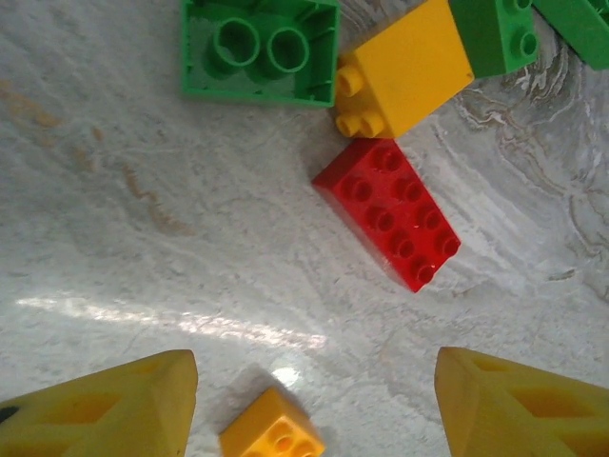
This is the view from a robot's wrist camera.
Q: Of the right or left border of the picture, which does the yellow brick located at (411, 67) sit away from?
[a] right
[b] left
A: [b] left
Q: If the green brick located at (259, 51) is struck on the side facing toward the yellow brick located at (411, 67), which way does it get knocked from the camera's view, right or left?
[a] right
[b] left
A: [b] left
